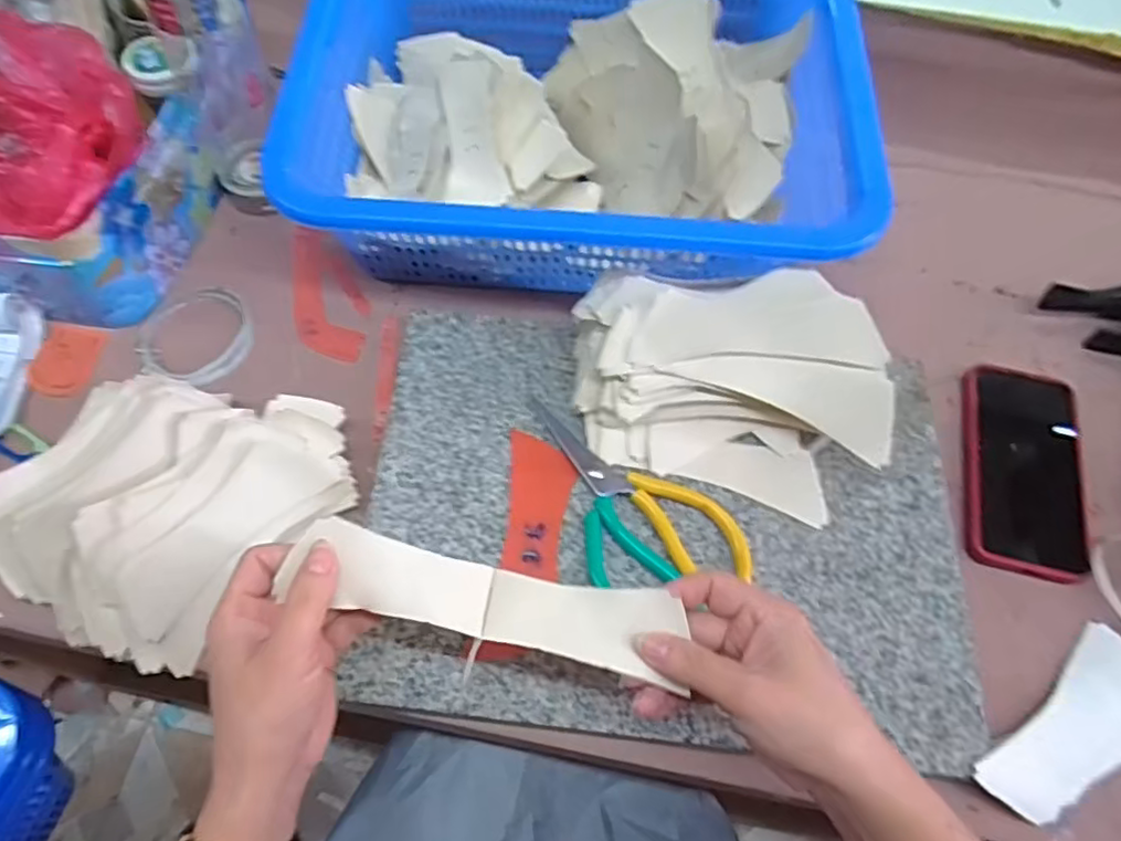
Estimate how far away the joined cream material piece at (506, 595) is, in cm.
35.7
